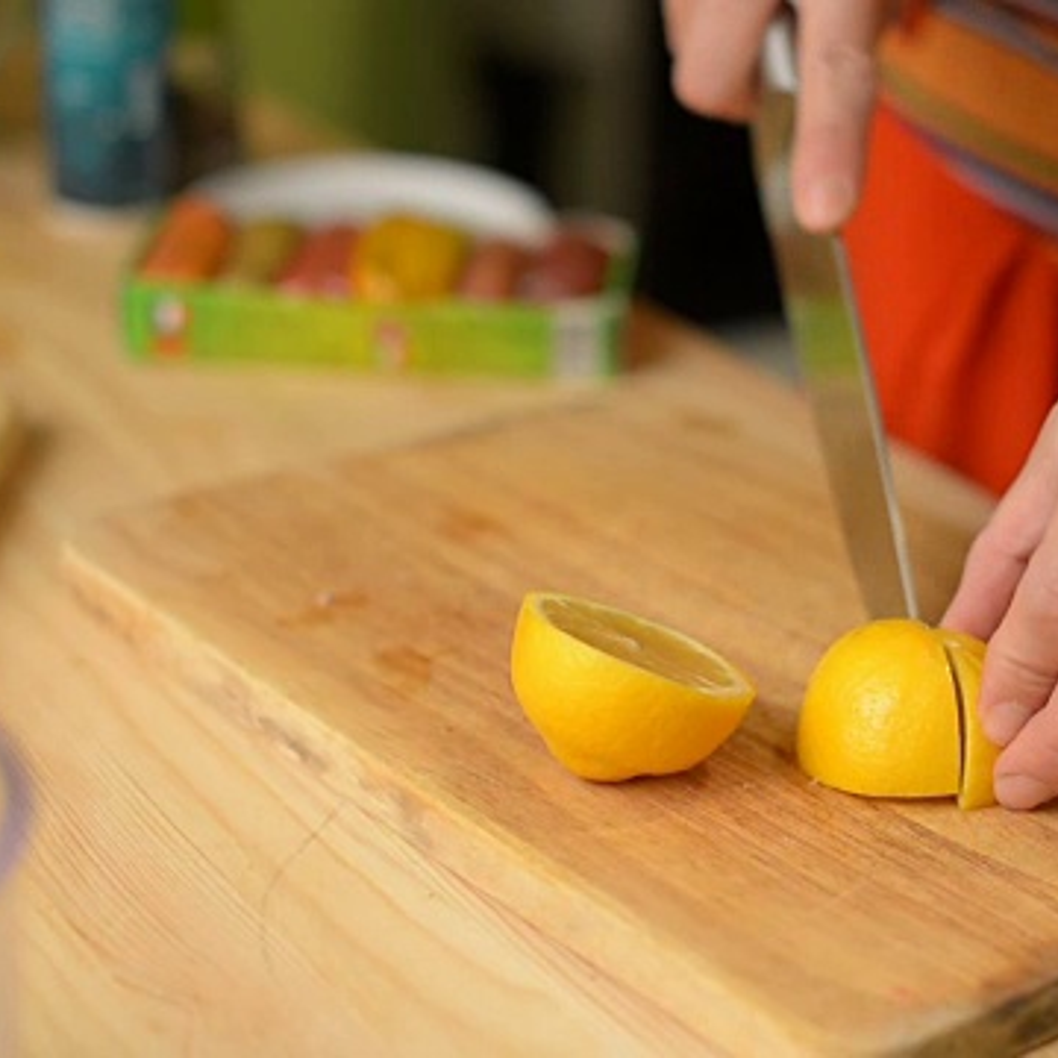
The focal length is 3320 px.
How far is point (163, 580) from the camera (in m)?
0.893
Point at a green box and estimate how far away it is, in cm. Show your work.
Location: (383, 327)
Endpoints: (124, 286), (630, 298)
Size in the image = √((630 − 124)² + (298 − 286)²) = 506 px
Physical size ≈ 16.6 cm
Distance from the camera = focal length × physical size ÷ size in the image = 3320 × 16.6 ÷ 506 = 108.9 cm
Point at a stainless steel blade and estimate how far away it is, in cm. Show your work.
Location: (830, 348)
Endpoints: (771, 24), (894, 612)
Size in the image = √((894 − 771)² + (612 − 24)²) = 601 px
Physical size ≈ 16.2 cm
Distance from the camera = focal length × physical size ÷ size in the image = 3320 × 16.2 ÷ 601 = 89.5 cm
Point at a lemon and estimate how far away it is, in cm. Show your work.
Location: (621, 689)
Endpoints: (512, 648), (733, 730)
Size in the image = √((733 − 512)² + (730 − 648)²) = 236 px
Physical size ≈ 5.6 cm
Distance from the camera = focal length × physical size ÷ size in the image = 3320 × 5.6 ÷ 236 = 78.8 cm
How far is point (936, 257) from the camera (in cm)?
109.1
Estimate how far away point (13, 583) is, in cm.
93.3
